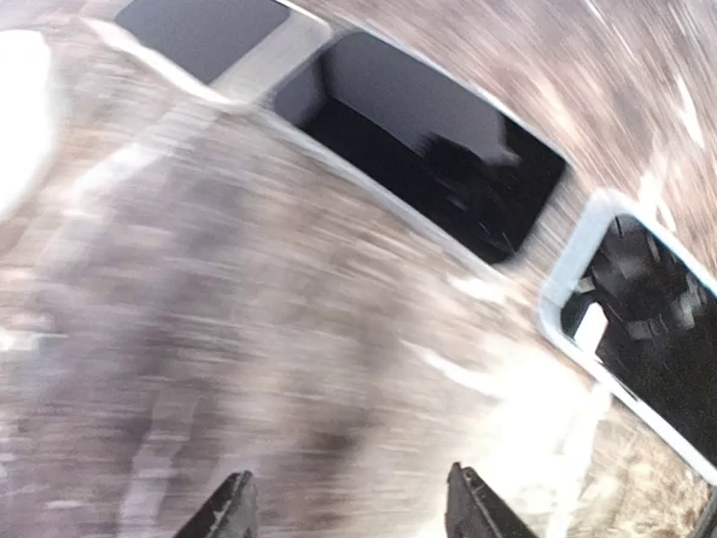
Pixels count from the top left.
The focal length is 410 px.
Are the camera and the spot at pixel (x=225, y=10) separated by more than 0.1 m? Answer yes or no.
Yes
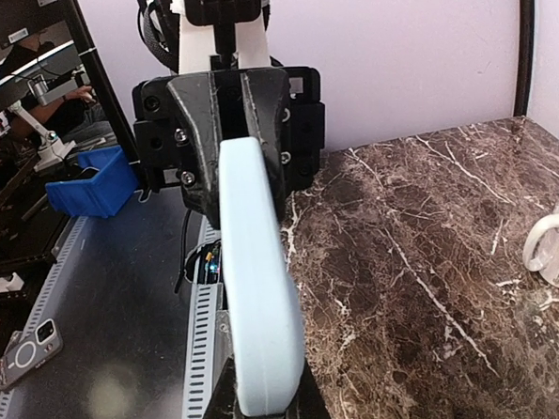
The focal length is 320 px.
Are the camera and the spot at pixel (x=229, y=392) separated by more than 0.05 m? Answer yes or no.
Yes
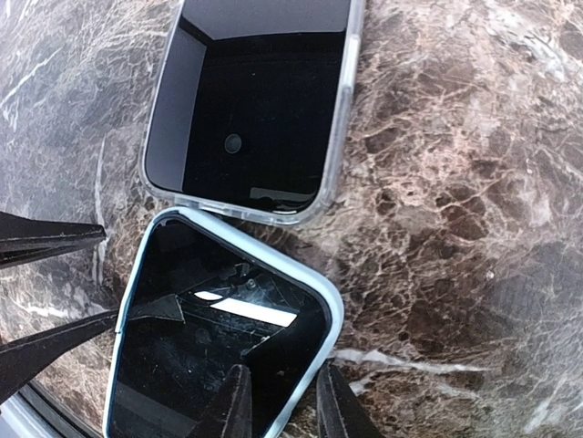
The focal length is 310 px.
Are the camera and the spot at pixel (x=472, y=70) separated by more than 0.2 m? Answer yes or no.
No
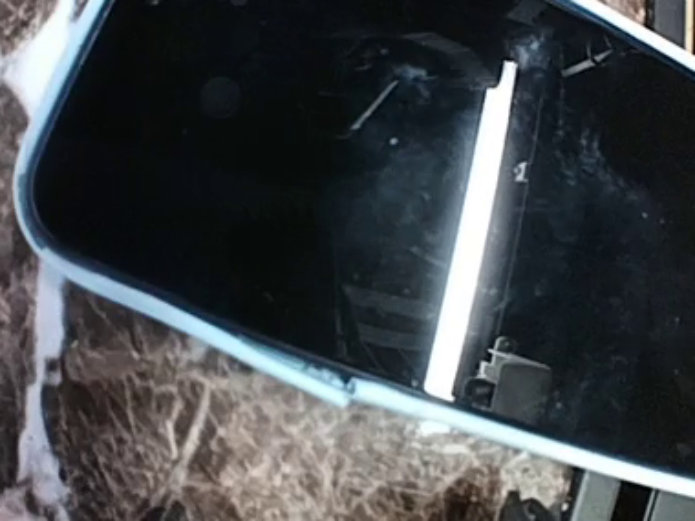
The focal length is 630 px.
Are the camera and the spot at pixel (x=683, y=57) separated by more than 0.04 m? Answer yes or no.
Yes
